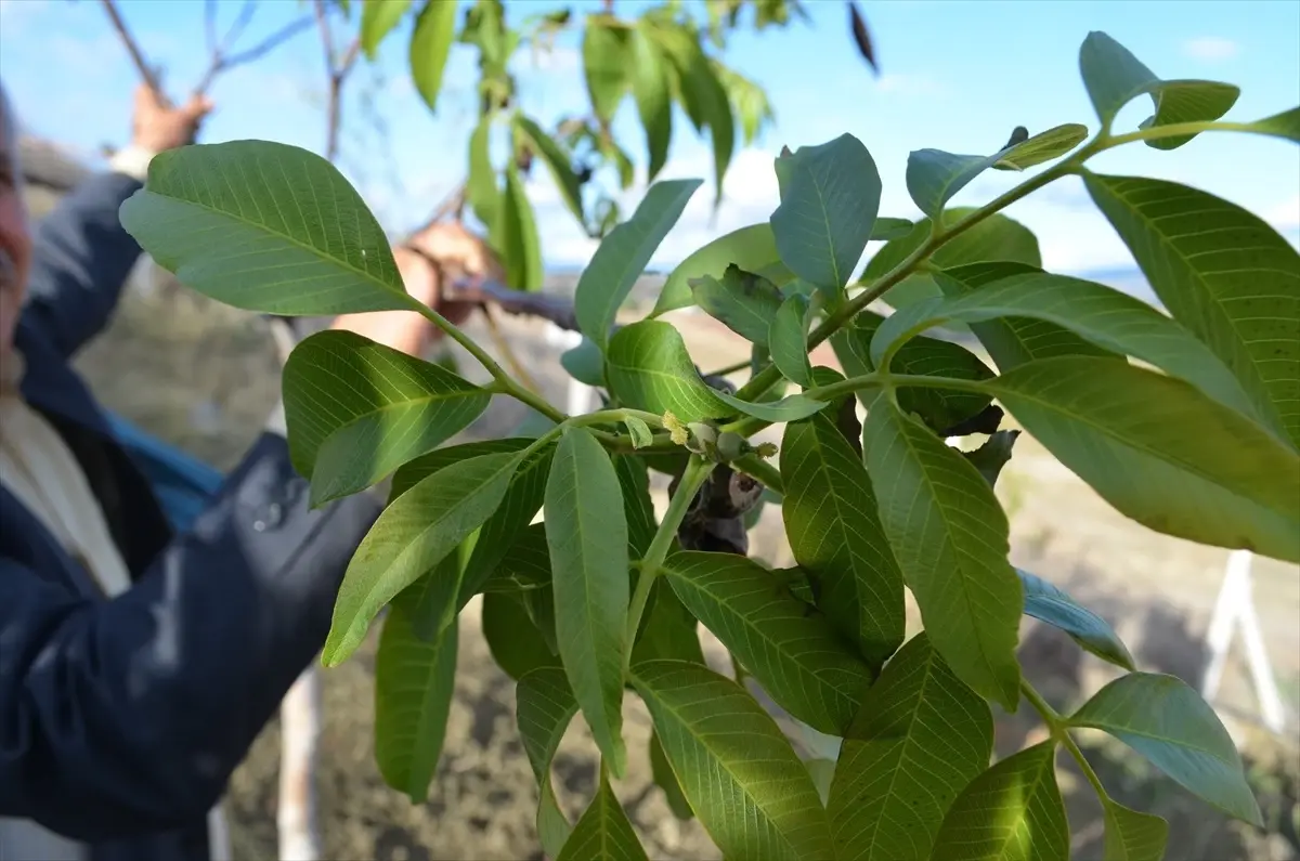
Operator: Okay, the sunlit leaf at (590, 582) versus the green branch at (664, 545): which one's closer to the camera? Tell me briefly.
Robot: That would be the sunlit leaf.
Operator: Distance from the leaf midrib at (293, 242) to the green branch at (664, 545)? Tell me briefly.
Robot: ~6.5 inches
